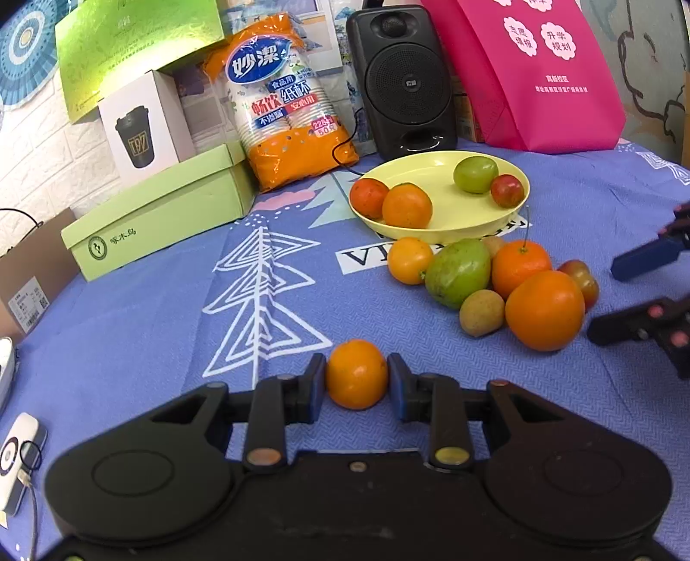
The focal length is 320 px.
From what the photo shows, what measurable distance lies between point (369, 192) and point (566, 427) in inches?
10.70

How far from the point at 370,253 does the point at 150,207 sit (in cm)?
30.4

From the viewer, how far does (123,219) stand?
0.35m

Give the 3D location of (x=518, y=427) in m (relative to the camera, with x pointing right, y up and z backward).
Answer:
(0.040, -0.034, -0.066)

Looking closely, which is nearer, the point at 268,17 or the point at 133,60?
the point at 133,60

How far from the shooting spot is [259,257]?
0.30 meters

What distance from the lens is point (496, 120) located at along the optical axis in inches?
14.97

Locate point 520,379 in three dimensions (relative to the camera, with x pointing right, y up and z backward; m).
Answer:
(0.086, -0.049, -0.146)

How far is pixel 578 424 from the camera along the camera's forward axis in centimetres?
6.1

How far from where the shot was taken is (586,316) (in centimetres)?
16.5

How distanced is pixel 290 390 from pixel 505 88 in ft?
1.45

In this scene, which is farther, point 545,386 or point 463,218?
point 463,218

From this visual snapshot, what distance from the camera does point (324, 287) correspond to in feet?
0.80

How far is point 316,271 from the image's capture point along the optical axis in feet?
0.86

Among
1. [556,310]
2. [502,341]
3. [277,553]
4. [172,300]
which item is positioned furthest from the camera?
[172,300]

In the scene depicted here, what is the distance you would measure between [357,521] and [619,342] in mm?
184

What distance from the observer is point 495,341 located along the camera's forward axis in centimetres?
17.2

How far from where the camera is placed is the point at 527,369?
5.91 inches

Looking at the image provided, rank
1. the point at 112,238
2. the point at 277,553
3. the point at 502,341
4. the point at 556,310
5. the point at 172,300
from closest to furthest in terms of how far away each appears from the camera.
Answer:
the point at 277,553 → the point at 556,310 → the point at 502,341 → the point at 172,300 → the point at 112,238

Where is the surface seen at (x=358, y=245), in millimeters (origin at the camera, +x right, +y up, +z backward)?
(3, 35, -283)

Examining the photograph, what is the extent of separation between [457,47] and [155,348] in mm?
529

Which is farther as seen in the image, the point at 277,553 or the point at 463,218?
the point at 463,218

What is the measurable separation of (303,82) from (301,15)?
15.6cm
